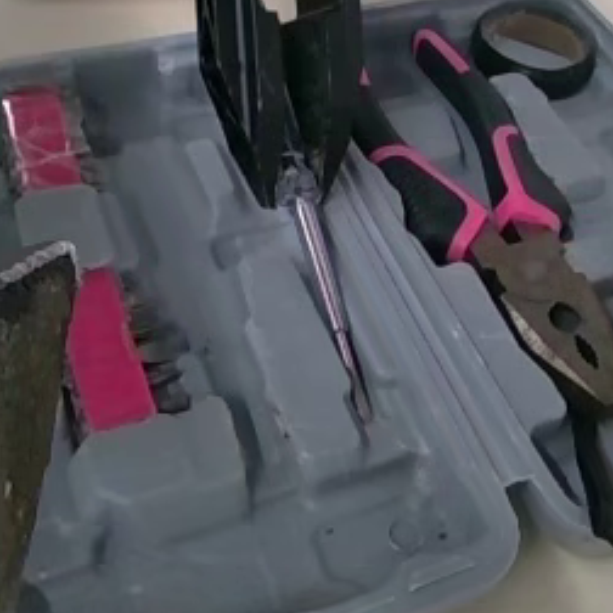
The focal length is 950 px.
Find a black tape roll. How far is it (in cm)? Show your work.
Position in the image: (553, 32)
Endpoints: (474, 26), (593, 70)
Size in the image = √((593 - 474)² + (70 - 26)²) = 127 px
Physical size ≈ 4.4 cm
Depth = focal length · physical size / size in the image = 950 · 4.4 / 127 = 32.9 cm
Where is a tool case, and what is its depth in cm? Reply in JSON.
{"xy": [229, 541], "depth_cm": 20.5}
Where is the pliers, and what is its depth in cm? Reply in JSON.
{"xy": [553, 310], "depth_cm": 25.4}
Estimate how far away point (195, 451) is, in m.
0.213
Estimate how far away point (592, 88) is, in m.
0.332
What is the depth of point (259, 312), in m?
0.246
